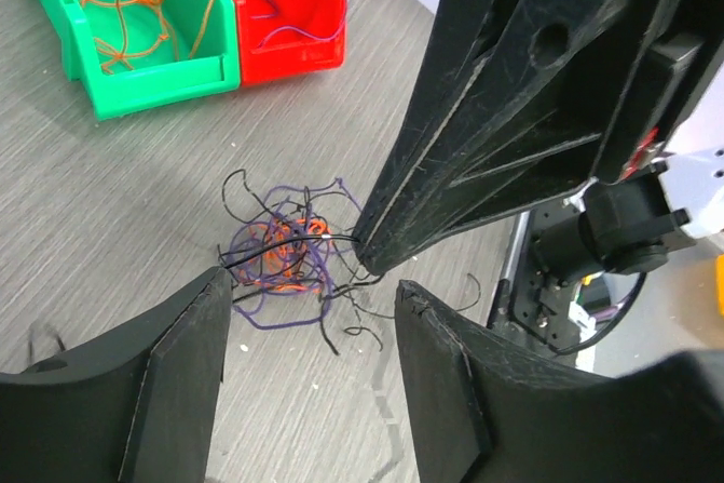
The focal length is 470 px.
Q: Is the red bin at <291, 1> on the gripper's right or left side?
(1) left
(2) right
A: 1
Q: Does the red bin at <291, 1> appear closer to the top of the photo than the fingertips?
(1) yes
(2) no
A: 1
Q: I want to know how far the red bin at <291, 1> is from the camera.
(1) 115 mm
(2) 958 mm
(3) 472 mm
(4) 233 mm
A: 3
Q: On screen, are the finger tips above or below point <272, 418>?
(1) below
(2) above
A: 2
